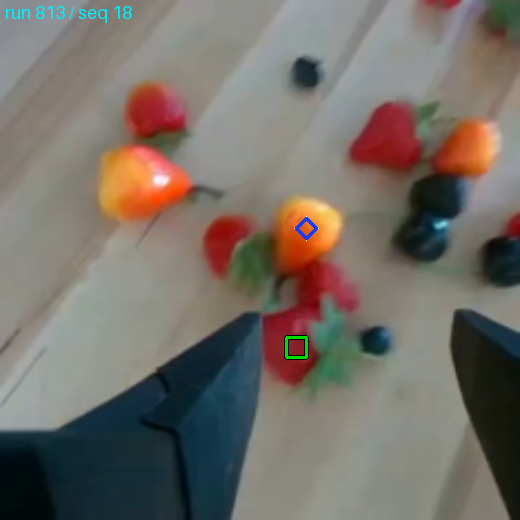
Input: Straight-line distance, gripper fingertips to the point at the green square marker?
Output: 2.8 in.
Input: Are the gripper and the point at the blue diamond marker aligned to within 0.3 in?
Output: Nope.
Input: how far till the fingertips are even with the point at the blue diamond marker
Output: 3.5 in.
